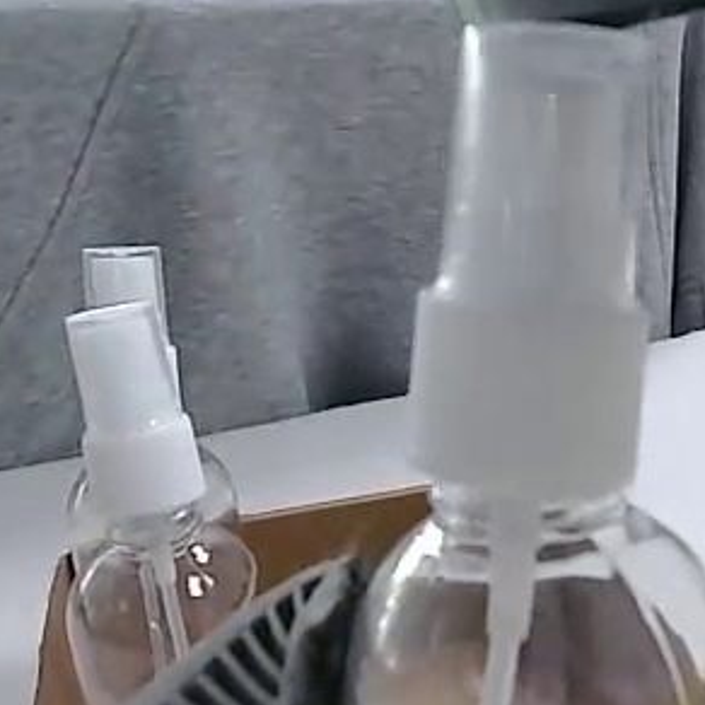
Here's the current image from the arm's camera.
### Tell me if the white cap at (534, 329) would slide into a 1.2 inches opening without touching the sides. Return a boolean.
True

### How far is the bottle at (544, 653) from me, looking through this camera? No need to be exact. Don't use digits.
Four inches

### How much distance separates the camera from the white tube at (517, 522)? No need to be exact. Don't use digits.
Four inches

